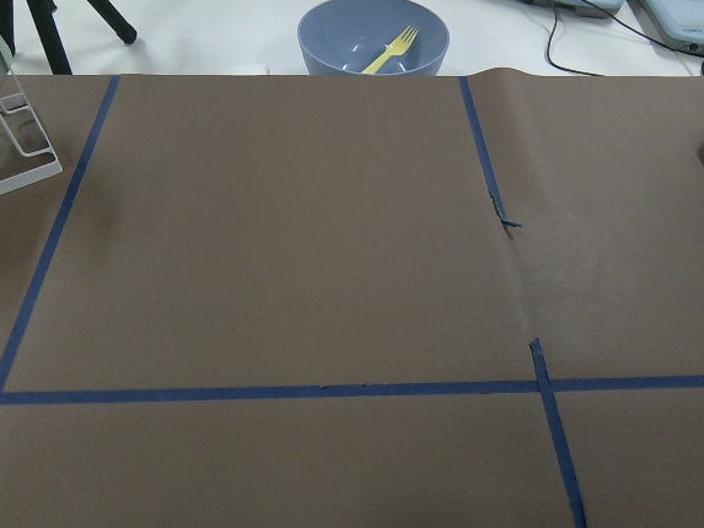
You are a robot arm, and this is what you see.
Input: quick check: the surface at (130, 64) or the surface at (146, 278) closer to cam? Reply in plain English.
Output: The surface at (146, 278) is in front.
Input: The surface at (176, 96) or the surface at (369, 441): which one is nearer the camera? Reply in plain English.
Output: Should be the surface at (369, 441).
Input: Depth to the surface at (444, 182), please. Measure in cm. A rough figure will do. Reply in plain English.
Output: Approximately 56 cm.
